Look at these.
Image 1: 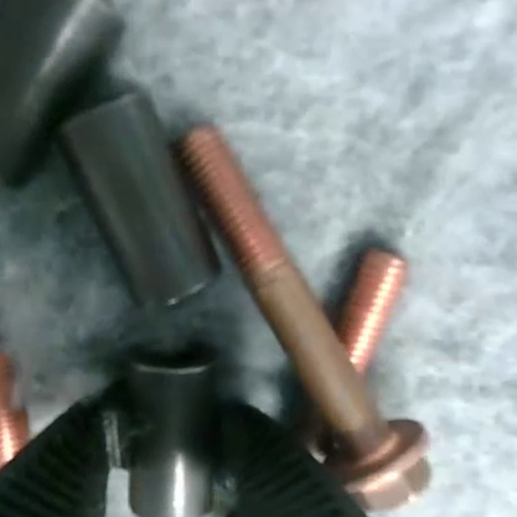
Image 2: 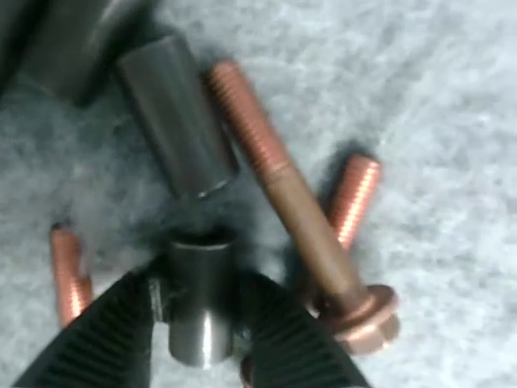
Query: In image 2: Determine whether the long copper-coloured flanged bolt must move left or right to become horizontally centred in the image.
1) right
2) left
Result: 2
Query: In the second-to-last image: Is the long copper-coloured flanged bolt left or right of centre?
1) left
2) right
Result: 2
